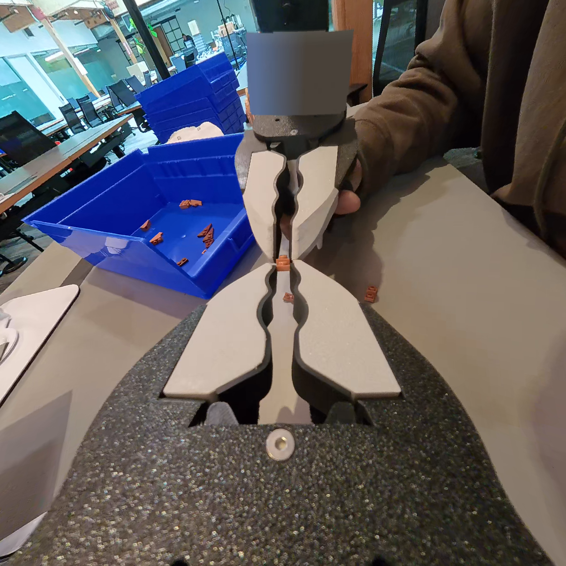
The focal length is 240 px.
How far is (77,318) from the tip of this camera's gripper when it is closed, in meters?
0.331

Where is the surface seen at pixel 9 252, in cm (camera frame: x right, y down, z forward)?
(-324.9, -36.7, 282.5)

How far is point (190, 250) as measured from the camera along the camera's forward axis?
35.1 centimetres

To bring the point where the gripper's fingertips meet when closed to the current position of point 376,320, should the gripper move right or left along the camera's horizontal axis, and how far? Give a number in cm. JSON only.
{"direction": "right", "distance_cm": 3.5}

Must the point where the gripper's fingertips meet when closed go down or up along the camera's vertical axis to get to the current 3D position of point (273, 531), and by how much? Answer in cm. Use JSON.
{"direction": "down", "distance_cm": 5.0}

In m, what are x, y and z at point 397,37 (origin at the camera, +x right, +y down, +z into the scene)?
(0.590, -1.260, 1.220)

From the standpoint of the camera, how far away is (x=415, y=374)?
0.068m

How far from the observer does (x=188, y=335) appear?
0.267 ft

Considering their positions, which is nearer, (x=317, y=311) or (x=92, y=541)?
(x=92, y=541)

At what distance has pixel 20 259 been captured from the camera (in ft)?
8.578

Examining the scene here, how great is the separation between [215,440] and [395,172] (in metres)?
0.376

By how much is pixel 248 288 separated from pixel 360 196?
250 millimetres

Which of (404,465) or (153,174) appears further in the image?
(153,174)

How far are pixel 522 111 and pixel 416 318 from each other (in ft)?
0.658

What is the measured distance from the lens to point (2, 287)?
2.325 m

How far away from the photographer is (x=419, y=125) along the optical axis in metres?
0.289

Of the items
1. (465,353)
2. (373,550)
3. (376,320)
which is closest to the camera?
(373,550)

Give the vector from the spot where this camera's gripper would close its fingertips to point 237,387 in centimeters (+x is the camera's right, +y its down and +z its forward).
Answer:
(-1.2, 3.9, -7.8)

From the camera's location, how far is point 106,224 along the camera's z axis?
399 millimetres

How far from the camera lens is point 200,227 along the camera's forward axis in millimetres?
386

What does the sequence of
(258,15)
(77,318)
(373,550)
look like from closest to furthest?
(373,550) < (258,15) < (77,318)

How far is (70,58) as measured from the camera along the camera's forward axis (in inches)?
195.96

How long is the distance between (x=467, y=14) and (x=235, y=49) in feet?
20.289

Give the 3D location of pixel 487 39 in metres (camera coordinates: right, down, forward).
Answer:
(0.213, -0.254, 0.248)

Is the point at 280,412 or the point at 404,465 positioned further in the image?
the point at 280,412

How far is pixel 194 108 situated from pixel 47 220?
66.6 centimetres

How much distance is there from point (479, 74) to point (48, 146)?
3.585 metres
